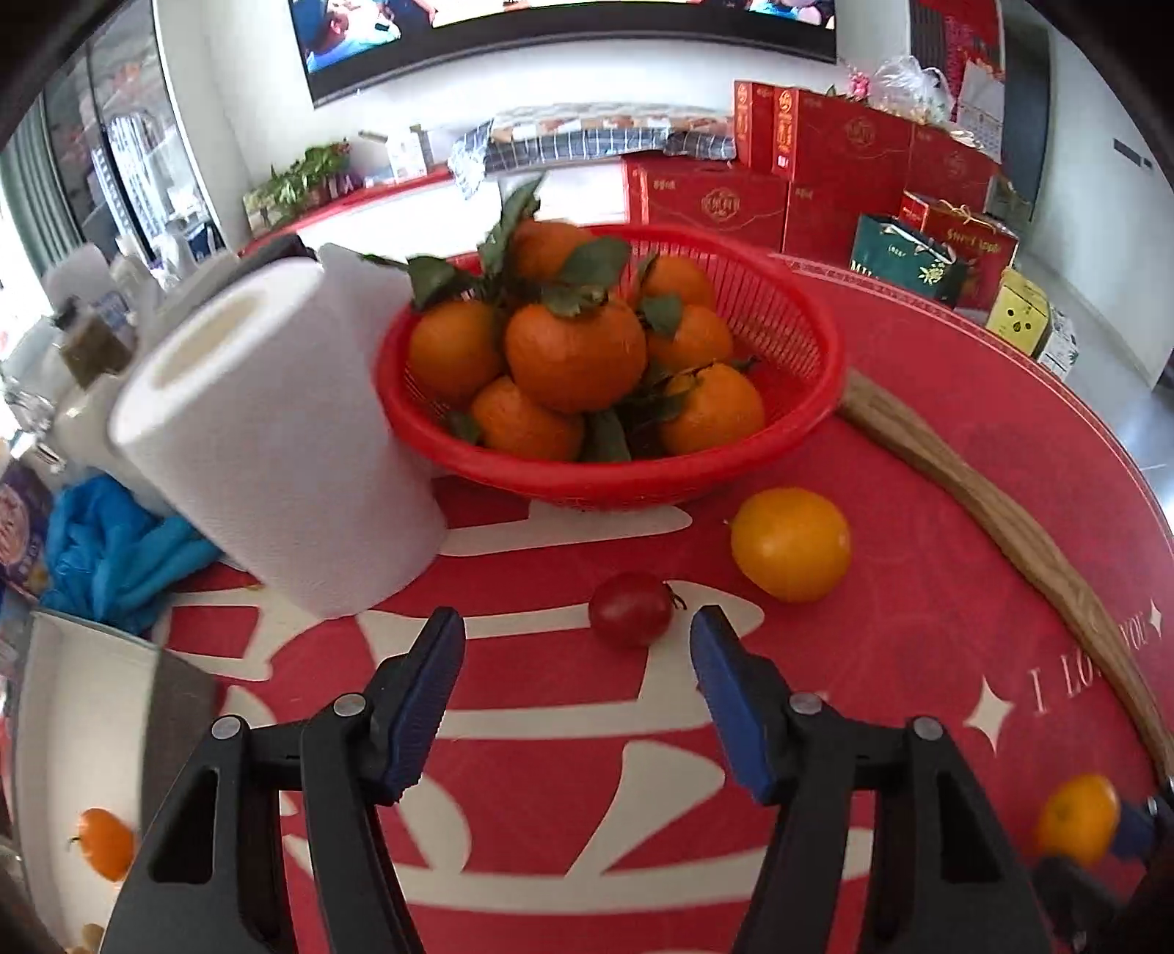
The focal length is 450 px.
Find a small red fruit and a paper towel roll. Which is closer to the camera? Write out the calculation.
Small red fruit: at (632, 618), depth ≈ 11.8 cm
Paper towel roll: at (272, 448), depth ≈ 8.9 cm
Comparison: 8.9 < 11.8
Answer: paper towel roll
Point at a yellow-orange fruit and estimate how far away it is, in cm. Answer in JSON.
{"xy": [791, 544], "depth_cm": 11.2}
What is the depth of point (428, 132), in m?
1.123
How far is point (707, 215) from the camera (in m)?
1.006
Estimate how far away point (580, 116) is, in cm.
98.9
